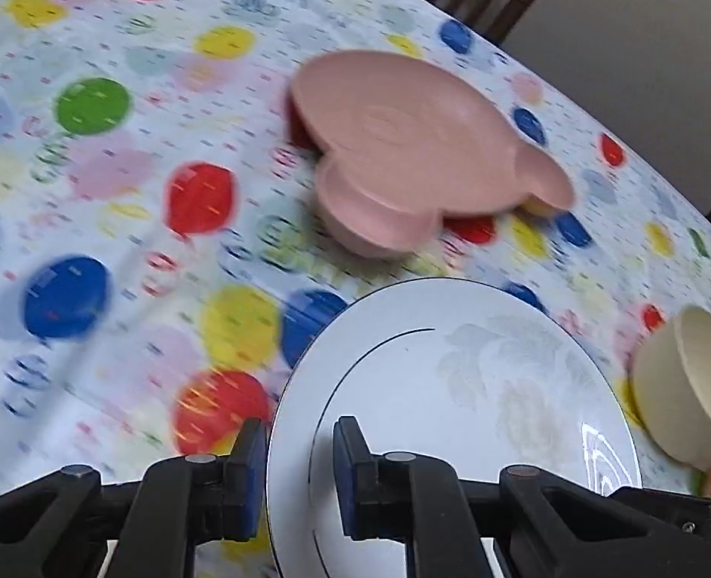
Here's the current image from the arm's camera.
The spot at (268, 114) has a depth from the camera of 13.0in.
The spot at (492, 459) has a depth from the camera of 7.2in.
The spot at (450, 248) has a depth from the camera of 13.6in.
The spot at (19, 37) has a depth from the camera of 11.1in.
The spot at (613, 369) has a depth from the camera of 14.2in.
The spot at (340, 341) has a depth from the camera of 7.0in.
